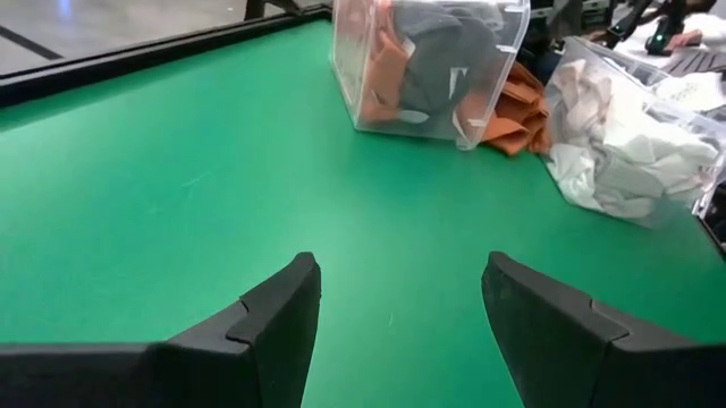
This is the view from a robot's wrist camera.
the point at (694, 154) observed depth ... 16.1 inches
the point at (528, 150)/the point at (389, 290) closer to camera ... The point at (389, 290)
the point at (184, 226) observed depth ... 10.3 inches
